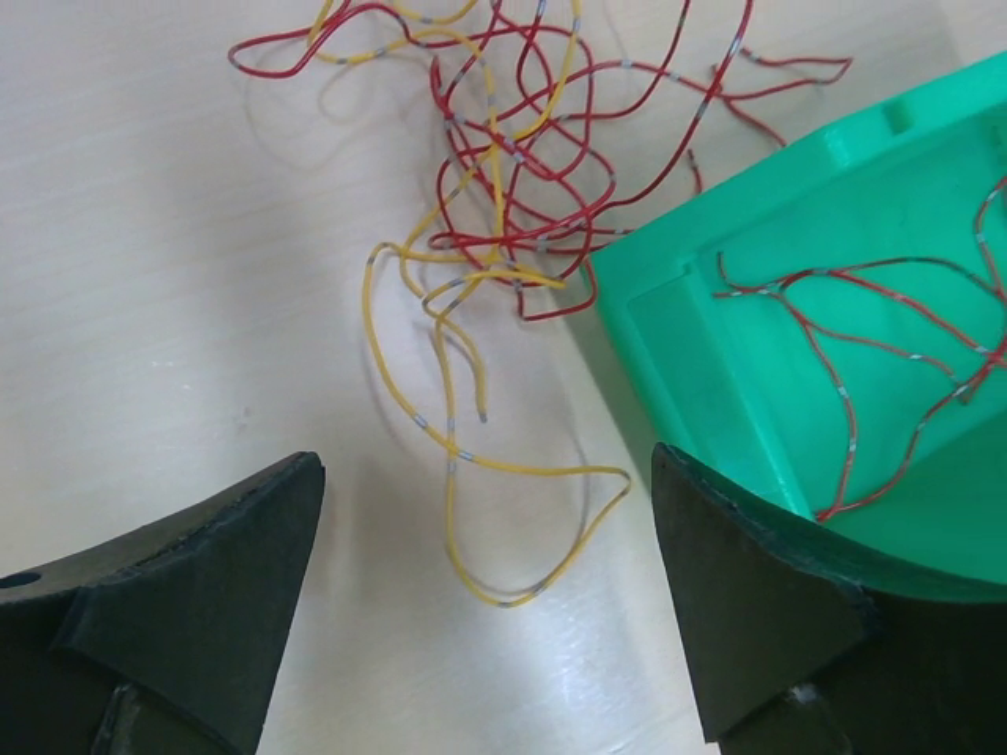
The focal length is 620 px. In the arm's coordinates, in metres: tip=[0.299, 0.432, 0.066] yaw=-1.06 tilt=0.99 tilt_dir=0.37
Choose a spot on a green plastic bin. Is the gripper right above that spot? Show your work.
Green plastic bin: at (892, 181)
Where the gripper would land: (462, 459)
Error right in the image ≈ 0.149 m
Error up in the image ≈ 0.094 m
Image right, in the arm's axes = (cos(yaw), sin(yaw)) = (cos(-1.06), sin(-1.06)) = (0.489, -0.872)
Image up, in the arm's axes = (-sin(yaw), cos(yaw)) = (0.872, 0.489)
Move = error right × image right + error up × image up = 0.149 × (0.489, -0.872) + 0.094 × (0.872, 0.489) = (0.155, -0.084) m
New position = tip + move = (0.299, 0.432) + (0.155, -0.084) = (0.454, 0.348) m
Length of the move = √(0.155² + (-0.084)²) = 0.176 m
Lined up (within 0.02 m)? 0.176 ≥ 0.02, so no
